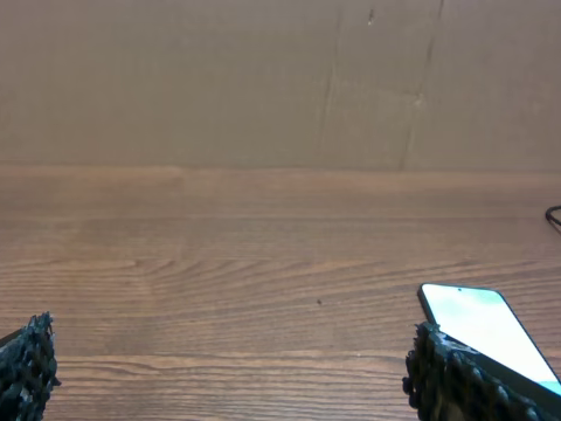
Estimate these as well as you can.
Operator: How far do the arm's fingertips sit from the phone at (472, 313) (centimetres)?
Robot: 32.0 centimeters
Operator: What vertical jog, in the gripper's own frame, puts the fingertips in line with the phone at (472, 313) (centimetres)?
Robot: down: 15.5 centimeters
